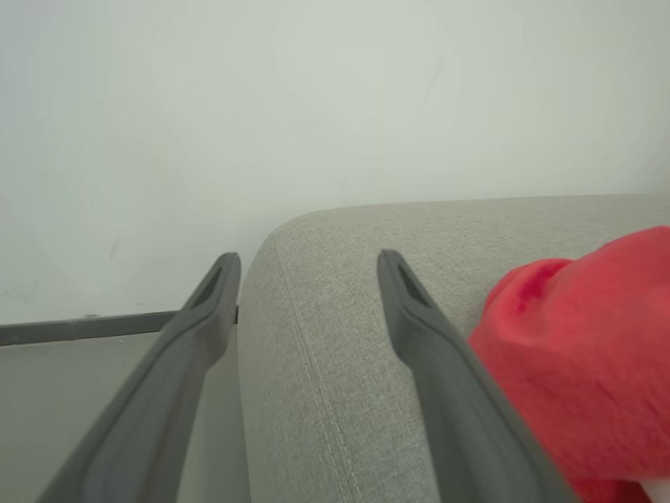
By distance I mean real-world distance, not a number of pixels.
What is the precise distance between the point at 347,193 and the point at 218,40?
0.294 metres

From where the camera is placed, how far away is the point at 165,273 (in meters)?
0.595

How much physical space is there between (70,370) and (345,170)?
0.595 meters

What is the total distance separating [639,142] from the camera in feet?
2.346

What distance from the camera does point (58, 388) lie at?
511mm

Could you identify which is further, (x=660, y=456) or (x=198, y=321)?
(x=660, y=456)

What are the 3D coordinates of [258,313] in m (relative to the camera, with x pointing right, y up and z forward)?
(-0.071, -0.058, 0.313)

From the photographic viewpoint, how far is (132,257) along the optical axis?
562 mm

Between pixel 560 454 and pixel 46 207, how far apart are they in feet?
2.120

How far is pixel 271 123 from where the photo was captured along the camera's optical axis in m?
0.519

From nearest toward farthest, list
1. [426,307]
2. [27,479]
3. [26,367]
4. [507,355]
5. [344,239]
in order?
[426,307] → [507,355] → [344,239] → [27,479] → [26,367]

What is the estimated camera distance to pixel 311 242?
1.078 ft

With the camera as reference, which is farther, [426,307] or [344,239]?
[344,239]

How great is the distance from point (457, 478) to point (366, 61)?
544mm

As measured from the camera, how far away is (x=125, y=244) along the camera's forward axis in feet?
1.800

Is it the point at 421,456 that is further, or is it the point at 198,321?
the point at 421,456

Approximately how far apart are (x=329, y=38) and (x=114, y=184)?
1.219 feet

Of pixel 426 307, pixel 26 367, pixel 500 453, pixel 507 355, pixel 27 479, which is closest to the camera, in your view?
pixel 500 453

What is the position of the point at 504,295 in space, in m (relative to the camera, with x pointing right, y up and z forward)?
(0.085, -0.023, 0.184)

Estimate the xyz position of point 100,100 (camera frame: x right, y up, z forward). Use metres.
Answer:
(-0.314, 0.203, 0.441)

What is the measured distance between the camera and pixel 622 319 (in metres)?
0.129

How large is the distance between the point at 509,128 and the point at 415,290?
0.630 m

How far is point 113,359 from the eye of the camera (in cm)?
57.9
